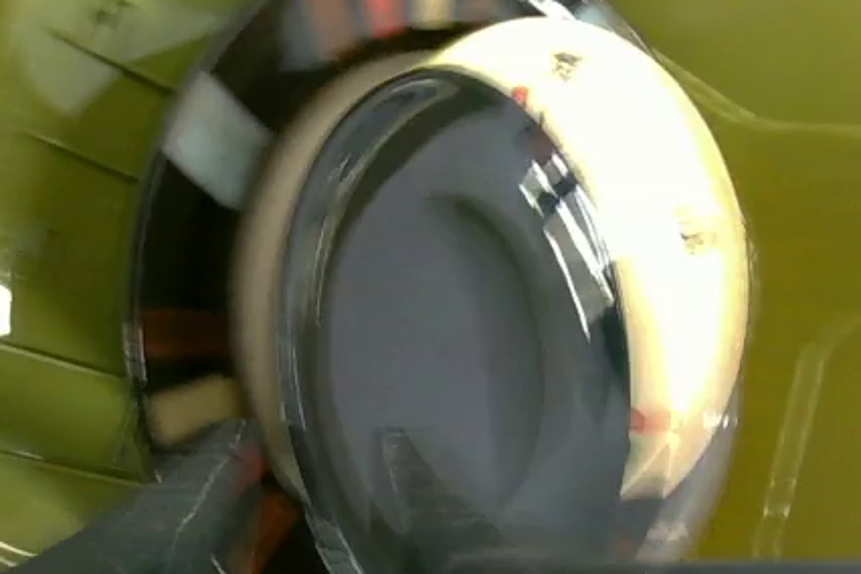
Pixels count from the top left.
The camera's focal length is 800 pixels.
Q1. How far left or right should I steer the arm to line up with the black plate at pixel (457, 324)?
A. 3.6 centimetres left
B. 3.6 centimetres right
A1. B.

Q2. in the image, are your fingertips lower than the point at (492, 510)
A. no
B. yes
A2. A.

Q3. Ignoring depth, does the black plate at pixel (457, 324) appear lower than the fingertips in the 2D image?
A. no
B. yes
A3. A.

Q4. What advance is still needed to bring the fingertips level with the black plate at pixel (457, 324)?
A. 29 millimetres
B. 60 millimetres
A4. B.

